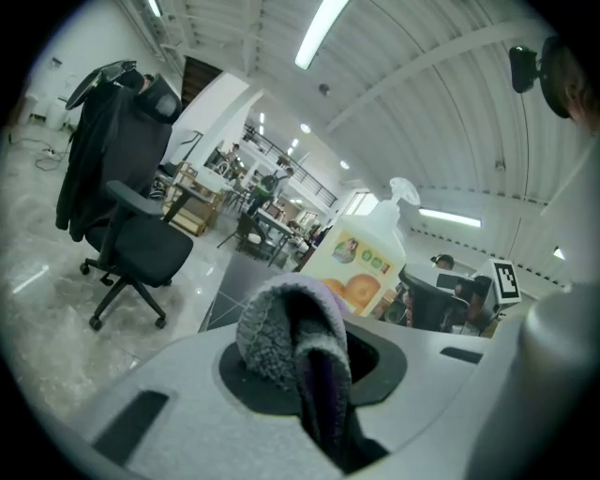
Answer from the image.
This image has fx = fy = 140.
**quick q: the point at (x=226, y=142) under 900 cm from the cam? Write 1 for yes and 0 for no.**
1

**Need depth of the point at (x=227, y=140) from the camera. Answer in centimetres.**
Approximately 374.1 cm

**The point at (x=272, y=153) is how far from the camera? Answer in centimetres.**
Approximately 498.1 cm

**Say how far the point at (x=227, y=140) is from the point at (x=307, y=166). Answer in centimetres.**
Approximately 289.5 cm

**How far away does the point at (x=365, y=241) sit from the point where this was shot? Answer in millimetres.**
Approximately 153 mm

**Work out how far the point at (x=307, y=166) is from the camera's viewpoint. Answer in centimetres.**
Approximately 479.6 cm

